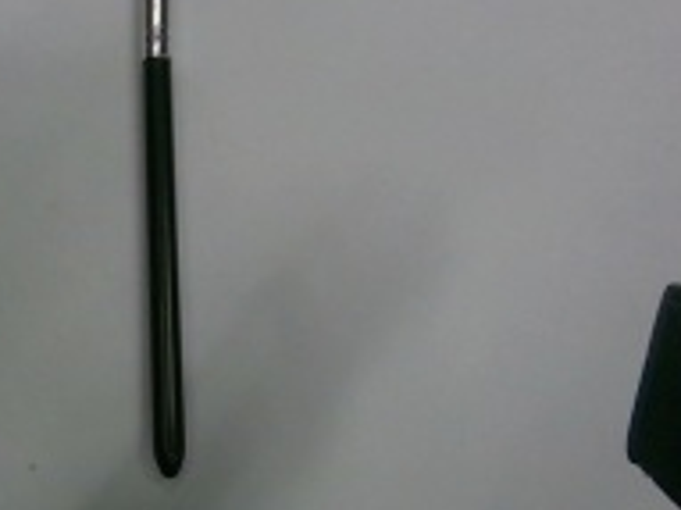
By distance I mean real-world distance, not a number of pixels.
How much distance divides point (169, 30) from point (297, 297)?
79 mm

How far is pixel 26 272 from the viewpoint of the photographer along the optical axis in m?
0.18

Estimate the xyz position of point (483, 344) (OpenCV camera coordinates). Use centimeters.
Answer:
(3.4, 2.3, 20.4)

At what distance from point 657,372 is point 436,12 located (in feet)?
0.50

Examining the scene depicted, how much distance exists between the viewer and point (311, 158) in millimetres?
205

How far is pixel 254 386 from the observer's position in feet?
0.61

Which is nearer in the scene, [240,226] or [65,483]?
[65,483]

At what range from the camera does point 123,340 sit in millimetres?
181

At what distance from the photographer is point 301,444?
0.611 ft

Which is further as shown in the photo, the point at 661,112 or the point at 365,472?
the point at 661,112

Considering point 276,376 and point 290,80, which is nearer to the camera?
point 276,376

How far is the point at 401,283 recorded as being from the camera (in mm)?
202

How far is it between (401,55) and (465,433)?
0.10m

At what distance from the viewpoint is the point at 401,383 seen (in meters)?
0.20

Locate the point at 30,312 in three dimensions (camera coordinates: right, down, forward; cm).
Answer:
(-7.5, 1.4, 17.7)

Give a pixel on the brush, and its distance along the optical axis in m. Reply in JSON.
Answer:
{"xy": [158, 212], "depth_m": 0.188}

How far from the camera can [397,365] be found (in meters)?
0.20

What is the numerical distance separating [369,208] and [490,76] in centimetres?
5.2
